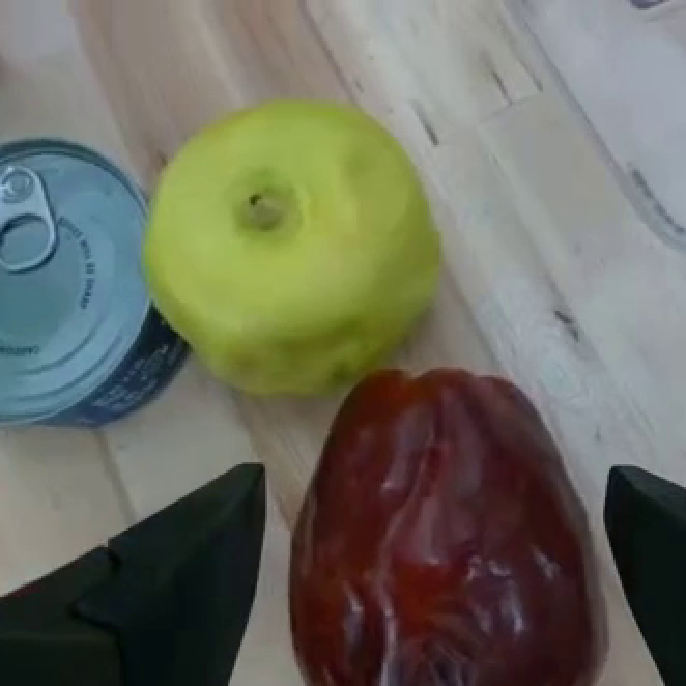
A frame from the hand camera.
Q1. Relative to the gripper, how far over to the left or right is the upright tin can? Give it in centimeters. Just the number. Positive means left.
A1. 11.4

Q2. How much left-right adjustment before the fingers are lined up with the green apple? Give it in centimeters. Just the number. Count left as positive.
A2. 2.9

Q3. the move, not forward, that aims the claw at the dark red fruit? Give it in centimeters. Just the number. Count left and down as positive.
A3. (-0.2, 1.9)

Q4. How far in front of the tool tip does the green apple sit along the gripper's axis, ignoring sideways offset? Give it in centimeters. Just the number.
A4. 5.5

Q5. how far up or down should you move the gripper, in its own frame, to line up on the green apple? Give it in centimeters. Just the number. Count down as positive.
A5. -3.0

Q6. Would the hand remain short of the upright tin can following a 20 cm forward move along its axis?
A6. no

Q7. How far is the upright tin can displaced vertically from the end effector's aim, in the end effector frame? Give it in centimeters. Just the number. Use signs: + is down.
A7. -1.2

